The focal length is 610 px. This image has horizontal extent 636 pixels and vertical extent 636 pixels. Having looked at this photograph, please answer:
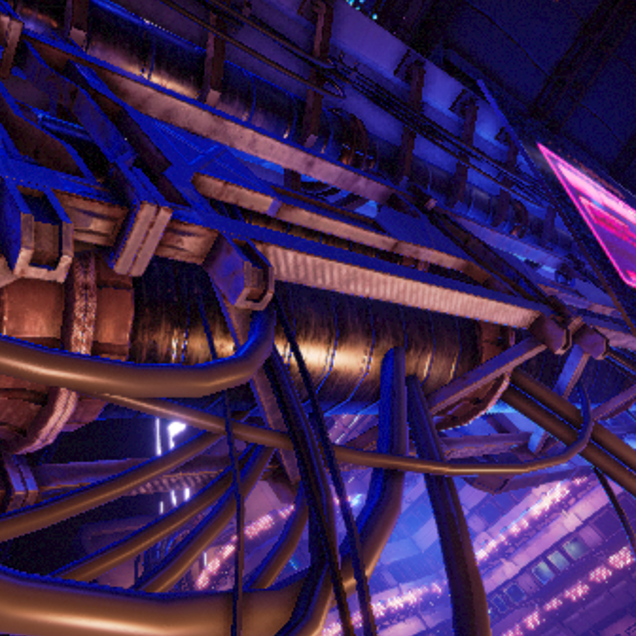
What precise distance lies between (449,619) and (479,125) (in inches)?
1438

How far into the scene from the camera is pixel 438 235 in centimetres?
655

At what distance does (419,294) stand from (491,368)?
167 centimetres

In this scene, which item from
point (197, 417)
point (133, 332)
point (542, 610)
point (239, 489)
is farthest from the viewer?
point (542, 610)

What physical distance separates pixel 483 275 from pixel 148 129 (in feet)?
12.2

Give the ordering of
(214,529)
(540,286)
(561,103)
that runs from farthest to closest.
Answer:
(561,103)
(540,286)
(214,529)

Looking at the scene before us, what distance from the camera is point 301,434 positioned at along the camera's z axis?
9.68ft

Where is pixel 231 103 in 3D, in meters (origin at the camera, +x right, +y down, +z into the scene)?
(-0.97, -2.23, 6.85)

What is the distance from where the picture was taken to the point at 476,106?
33.9 ft

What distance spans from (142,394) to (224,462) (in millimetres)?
2767

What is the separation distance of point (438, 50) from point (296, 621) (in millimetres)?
9017

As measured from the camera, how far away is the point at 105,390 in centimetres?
200

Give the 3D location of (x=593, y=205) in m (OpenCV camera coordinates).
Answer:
(4.22, -1.64, 10.89)

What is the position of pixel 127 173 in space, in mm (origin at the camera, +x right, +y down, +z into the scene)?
(-855, -629, 2726)

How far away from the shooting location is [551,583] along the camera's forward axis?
3536cm

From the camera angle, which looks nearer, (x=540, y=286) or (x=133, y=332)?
(x=133, y=332)

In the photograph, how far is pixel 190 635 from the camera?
195cm

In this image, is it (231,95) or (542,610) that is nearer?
(231,95)

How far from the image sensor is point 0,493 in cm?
326

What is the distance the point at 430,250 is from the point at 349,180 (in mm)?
1347

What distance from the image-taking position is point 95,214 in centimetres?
254

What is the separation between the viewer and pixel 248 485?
3.62 meters

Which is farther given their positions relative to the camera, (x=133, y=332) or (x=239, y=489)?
(x=133, y=332)
